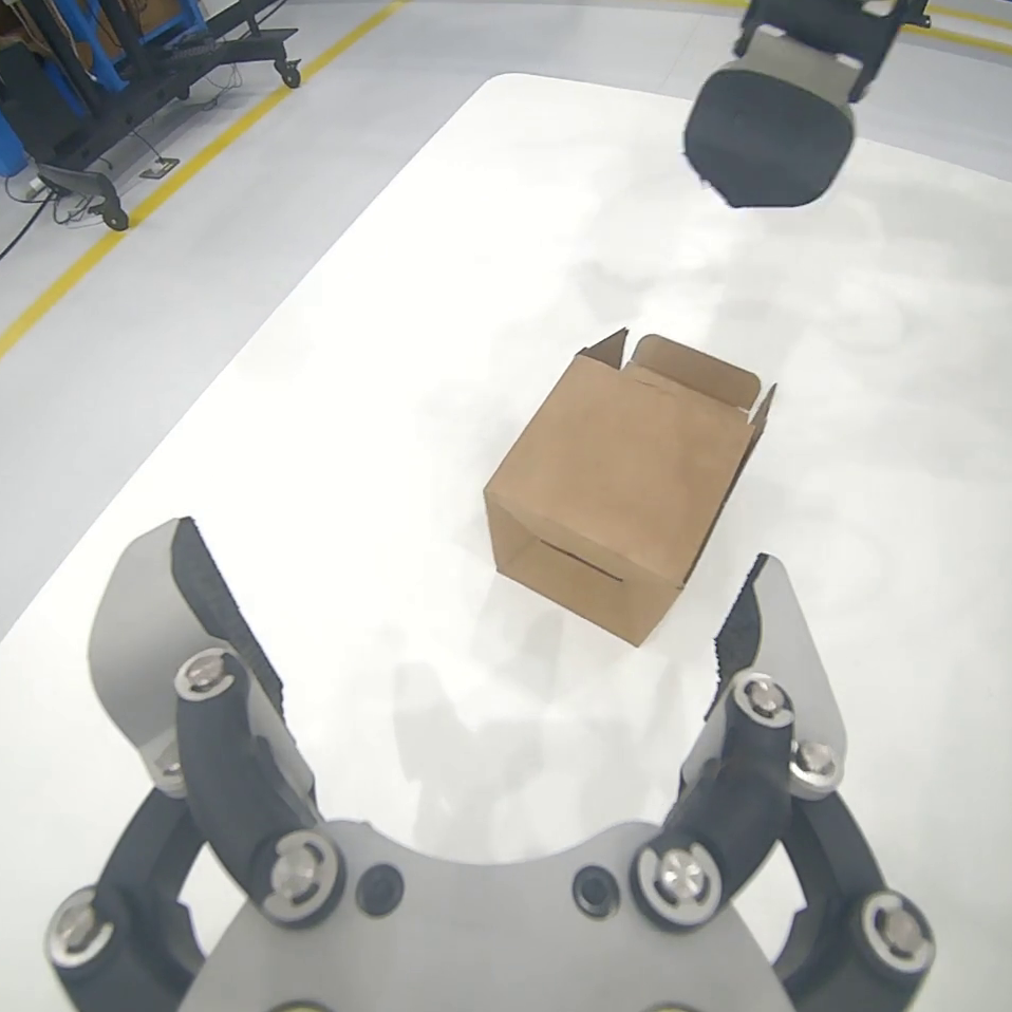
From the image, the width of the carton @ column 620, row 486 is estimated at 81 mm.
